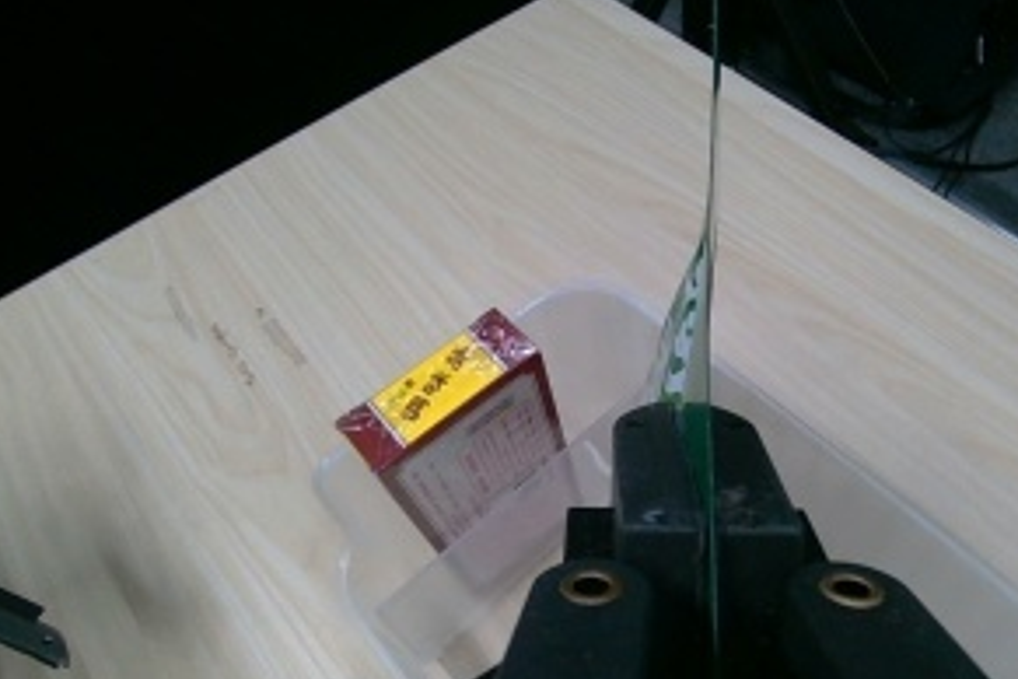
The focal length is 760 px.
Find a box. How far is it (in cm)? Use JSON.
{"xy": [456, 432], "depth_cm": 22.2}
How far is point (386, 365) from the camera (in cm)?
38.4
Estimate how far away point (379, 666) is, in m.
0.306
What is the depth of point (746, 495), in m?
0.083
